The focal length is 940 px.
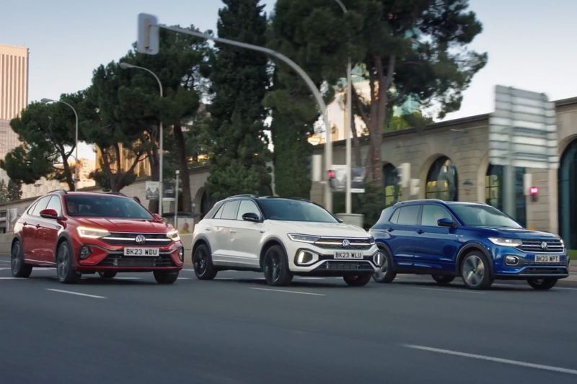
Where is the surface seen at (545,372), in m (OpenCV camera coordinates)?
(1.80, 1.26, 6.58)

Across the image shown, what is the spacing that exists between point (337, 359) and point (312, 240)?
848cm

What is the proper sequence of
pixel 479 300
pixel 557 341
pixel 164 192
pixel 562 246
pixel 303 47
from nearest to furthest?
1. pixel 557 341
2. pixel 479 300
3. pixel 562 246
4. pixel 303 47
5. pixel 164 192

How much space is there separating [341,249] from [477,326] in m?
6.08

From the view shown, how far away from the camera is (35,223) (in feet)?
55.3

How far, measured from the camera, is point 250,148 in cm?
4969

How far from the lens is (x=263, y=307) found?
1154 centimetres

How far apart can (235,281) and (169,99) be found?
3708cm

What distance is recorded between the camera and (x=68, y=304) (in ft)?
37.8

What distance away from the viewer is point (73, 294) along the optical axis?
43.0 feet

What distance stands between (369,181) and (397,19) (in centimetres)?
678

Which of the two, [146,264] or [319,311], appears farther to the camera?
[146,264]

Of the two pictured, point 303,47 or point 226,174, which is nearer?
point 303,47

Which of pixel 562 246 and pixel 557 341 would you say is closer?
pixel 557 341

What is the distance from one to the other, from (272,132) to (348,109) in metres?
19.8

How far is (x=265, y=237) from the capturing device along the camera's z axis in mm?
16344

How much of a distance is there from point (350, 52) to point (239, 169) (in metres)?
16.5

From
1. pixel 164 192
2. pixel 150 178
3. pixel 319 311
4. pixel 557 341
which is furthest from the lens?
pixel 150 178

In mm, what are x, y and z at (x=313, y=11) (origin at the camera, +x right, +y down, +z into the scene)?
(931, -6771, 35219)

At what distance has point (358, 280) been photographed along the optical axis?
54.7 ft

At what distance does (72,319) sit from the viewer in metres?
9.77

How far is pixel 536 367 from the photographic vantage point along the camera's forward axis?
6.84 meters

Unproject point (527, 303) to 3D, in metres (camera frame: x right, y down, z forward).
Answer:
(3.30, 1.54, 12.99)
